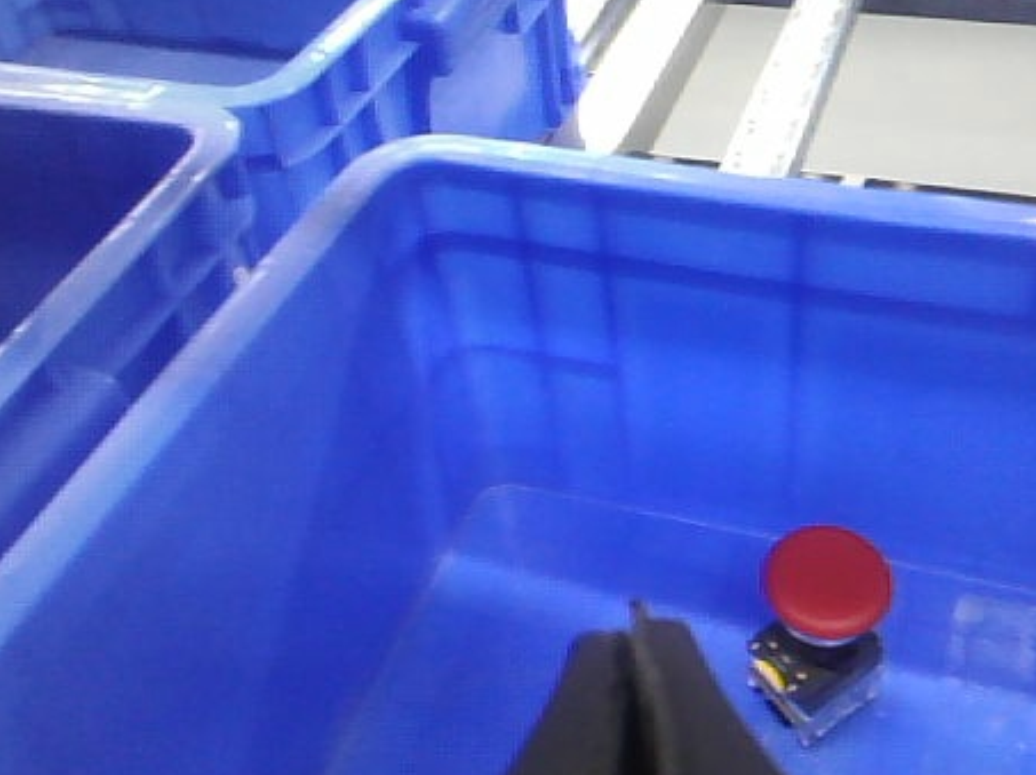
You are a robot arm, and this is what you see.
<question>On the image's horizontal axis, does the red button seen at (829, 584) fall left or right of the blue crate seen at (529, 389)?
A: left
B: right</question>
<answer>B</answer>
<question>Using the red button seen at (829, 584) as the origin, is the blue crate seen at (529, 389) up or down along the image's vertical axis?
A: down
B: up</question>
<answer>B</answer>
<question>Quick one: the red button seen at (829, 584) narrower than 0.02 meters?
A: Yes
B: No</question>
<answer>B</answer>
